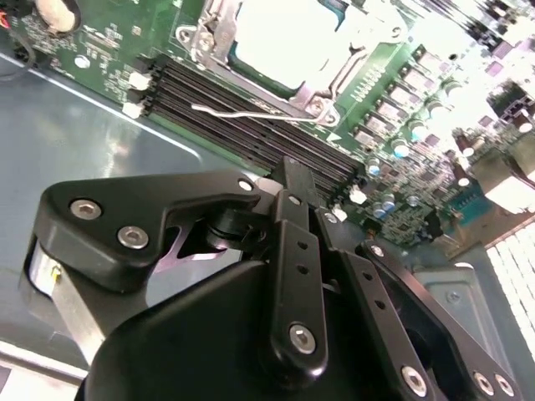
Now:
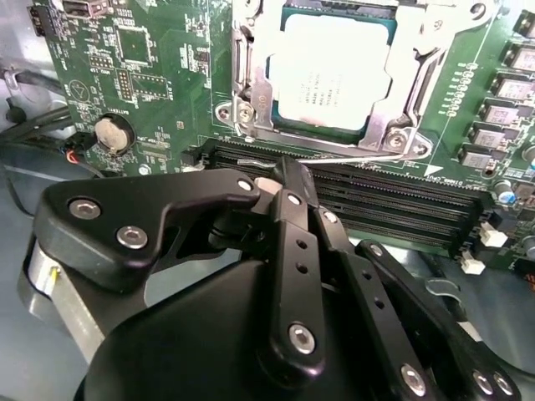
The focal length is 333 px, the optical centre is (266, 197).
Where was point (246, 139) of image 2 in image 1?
[198, 65]
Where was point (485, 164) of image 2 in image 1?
[368, 142]
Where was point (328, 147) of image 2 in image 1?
[264, 95]
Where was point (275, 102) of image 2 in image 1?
[235, 43]
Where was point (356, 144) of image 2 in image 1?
[287, 100]
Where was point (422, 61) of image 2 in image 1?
[352, 53]
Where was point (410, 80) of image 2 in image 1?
[341, 64]
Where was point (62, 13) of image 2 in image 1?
out of view
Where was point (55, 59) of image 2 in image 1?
out of view
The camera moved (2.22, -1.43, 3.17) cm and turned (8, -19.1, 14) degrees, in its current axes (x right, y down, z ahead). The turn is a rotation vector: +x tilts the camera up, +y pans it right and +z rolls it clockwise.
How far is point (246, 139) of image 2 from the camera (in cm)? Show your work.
Match in image 1: (198, 65)
Lens distortion: small
Corrected for the turn = (198, 65) rotated by (-8, 19.1, -14) degrees = (287, 124)
Parallax in x = 287 − 246 = 41 px
Pixels from centre = 287 − 266 = 21 px
Depth = (focal length × move right − pixels from centre × move ahead) / parallax = (333 × 2.22 − 21 × 3.17) / 41 = (739.26 − 66.57) / 41 = 672.69 / 41 = 16.4 cm
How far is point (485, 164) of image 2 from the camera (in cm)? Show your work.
Match in image 1: (368, 142)
Lens distortion: small
Corrected for the turn = (368, 142) rotated by (-8, 19.1, -14) degrees = (490, 142)
Parallax in y = 142 − 164 = -22 px
Pixels from centre = 142 − 197 = -55 px
Depth = (focal length × move down − pixels from centre × move ahead) / parallax = (333 × (-1.43) − (-55) × 3.17) / (-22) = (-476.19 − (-174.35)) / (-22) = -301.84 / (-22) = 13.7 cm
